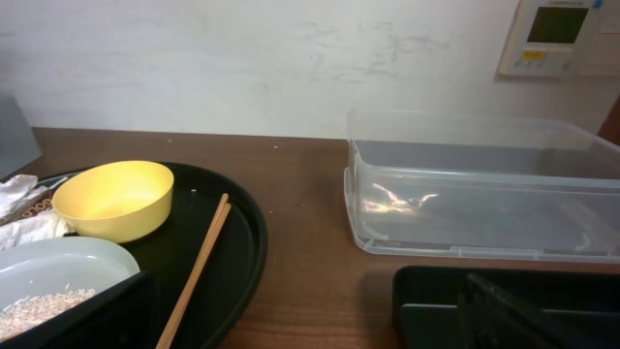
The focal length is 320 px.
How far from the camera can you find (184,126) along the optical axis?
2.019 feet

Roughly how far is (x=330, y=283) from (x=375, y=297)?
0.044 meters

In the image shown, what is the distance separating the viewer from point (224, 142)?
0.588 m

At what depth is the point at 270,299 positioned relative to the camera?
0.291 meters

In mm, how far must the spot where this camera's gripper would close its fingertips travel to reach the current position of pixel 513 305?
53

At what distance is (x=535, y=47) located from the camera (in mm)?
534

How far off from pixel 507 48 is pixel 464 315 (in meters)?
0.592

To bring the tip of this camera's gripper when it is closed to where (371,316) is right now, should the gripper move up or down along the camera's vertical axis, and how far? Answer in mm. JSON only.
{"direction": "down", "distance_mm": 92}

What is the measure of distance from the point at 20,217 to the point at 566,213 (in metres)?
0.579

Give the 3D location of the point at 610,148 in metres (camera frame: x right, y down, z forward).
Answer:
(0.371, -0.030, 0.381)

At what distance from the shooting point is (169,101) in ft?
1.940

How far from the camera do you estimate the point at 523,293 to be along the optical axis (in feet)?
0.911

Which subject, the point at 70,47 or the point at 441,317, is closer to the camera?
the point at 441,317

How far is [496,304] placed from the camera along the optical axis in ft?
0.250

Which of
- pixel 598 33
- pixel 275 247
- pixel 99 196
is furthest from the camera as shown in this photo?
pixel 598 33

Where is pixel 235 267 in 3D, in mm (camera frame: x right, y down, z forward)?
(-72, 95, 317)

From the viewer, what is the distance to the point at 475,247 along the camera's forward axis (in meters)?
0.347

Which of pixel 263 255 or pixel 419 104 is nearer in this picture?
pixel 263 255

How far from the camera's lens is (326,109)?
1.949 feet

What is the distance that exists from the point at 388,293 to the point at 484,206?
0.427 feet

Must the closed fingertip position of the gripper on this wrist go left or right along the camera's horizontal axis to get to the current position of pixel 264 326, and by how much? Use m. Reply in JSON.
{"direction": "left", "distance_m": 0.036}

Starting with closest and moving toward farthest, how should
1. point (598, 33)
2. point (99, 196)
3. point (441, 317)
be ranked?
point (441, 317)
point (99, 196)
point (598, 33)

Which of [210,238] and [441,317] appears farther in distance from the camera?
[210,238]

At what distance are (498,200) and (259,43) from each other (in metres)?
0.436

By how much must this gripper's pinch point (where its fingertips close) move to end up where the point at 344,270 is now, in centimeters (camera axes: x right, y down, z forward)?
(3.8, 6.6, 22.9)

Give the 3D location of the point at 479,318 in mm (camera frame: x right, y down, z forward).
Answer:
(46, 39, 83)

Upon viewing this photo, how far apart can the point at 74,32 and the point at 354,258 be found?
596 mm
